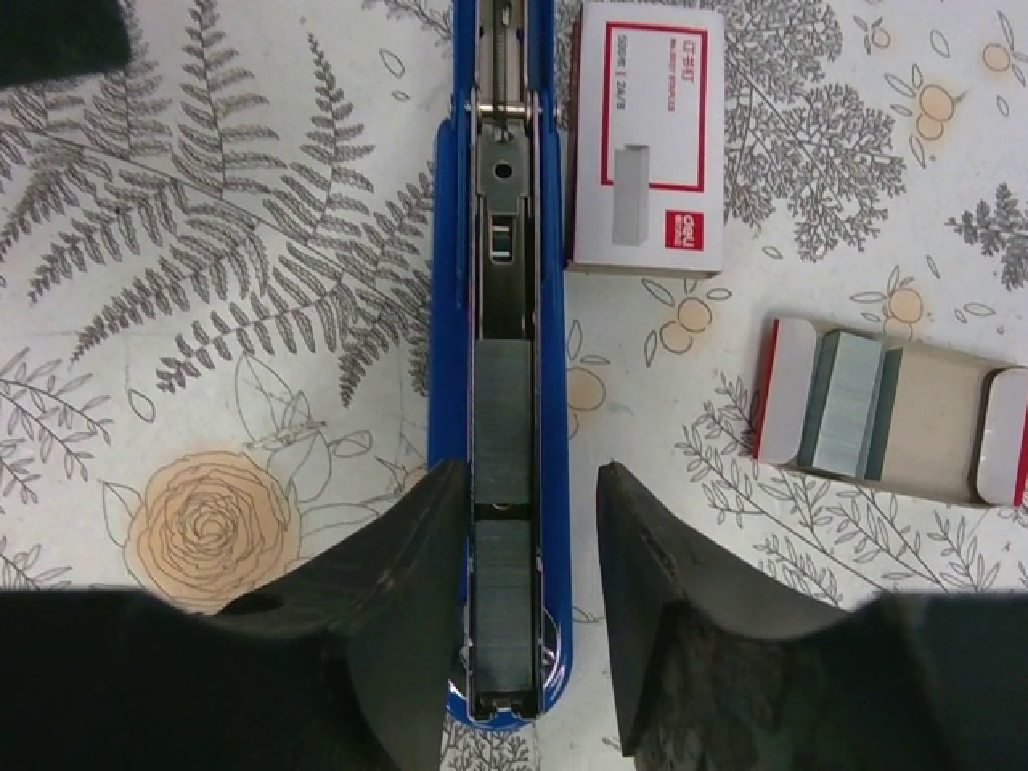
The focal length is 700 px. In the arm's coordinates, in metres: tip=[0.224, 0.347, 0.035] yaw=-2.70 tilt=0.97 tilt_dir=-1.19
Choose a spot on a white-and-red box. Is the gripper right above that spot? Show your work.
White-and-red box: at (649, 47)
Going straight down, the gripper lands at: (531, 478)
Error right in the image: about 0.032 m
Error up in the image: about 0.109 m
Image right, in the arm's axes = (cos(yaw), sin(yaw)) = (cos(-2.70), sin(-2.70)) = (-0.904, -0.427)
Image up, in the arm's axes = (-sin(yaw), cos(yaw)) = (0.427, -0.904)
Move = error right * image right + error up * image up = 0.032 * (-0.904, -0.427) + 0.109 * (0.427, -0.904) = (0.018, -0.112) m
Target = tip + move = (0.224, 0.347) + (0.018, -0.112) = (0.242, 0.235) m
Length of the move = sqrt(0.018^2 + (-0.112)^2) = 0.113 m
Lined up (within 0.02 m)? 0.113 >= 0.02, so no
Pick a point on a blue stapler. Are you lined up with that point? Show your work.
Blue stapler: at (497, 360)
Going straight down, the gripper lands at: (531, 478)
Error right in the image: about -0.008 m
Error up in the image: about 0.026 m
Image right, in the arm's axes = (cos(yaw), sin(yaw)) = (cos(-2.70), sin(-2.70)) = (-0.904, -0.427)
Image up, in the arm's axes = (-sin(yaw), cos(yaw)) = (0.427, -0.904)
Move = error right * image right + error up * image up = -0.008 * (-0.904, -0.427) + 0.026 * (0.427, -0.904) = (0.018, -0.020) m
Target = tip + move = (0.224, 0.347) + (0.018, -0.020) = (0.242, 0.327) m
Length of the move = sqrt(0.018^2 + (-0.020)^2) = 0.027 m
Lined up (within 0.02 m)? 0.027 >= 0.02, so no
